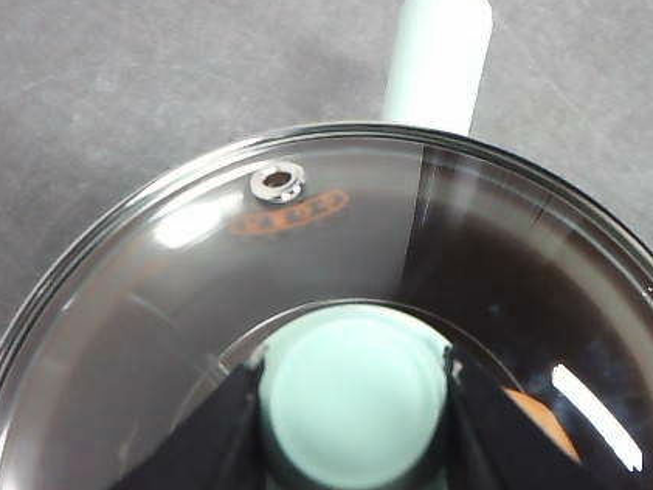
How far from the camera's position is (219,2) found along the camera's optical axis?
390mm

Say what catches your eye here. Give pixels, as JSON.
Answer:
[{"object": "glass", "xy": [545, 282]}]

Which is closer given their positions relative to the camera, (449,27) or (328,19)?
(449,27)

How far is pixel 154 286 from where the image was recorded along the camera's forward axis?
17.1cm

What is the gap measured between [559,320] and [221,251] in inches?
3.28

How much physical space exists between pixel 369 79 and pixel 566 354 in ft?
0.76

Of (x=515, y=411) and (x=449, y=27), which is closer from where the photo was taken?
(x=515, y=411)

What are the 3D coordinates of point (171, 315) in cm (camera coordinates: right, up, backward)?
(-3.7, -1.7, -17.2)

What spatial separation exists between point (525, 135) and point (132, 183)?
0.637 feet

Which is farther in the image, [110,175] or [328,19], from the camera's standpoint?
[328,19]

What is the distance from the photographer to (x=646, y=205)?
32.7 cm

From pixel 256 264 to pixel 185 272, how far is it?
1.7 centimetres

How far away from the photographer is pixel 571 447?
6.30 inches

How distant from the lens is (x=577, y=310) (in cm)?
16.6

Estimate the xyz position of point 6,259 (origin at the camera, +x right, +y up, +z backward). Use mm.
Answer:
(-145, -6, -329)

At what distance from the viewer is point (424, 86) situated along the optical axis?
8.47 inches

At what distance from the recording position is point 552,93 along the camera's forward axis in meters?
0.35

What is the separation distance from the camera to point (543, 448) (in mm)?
88
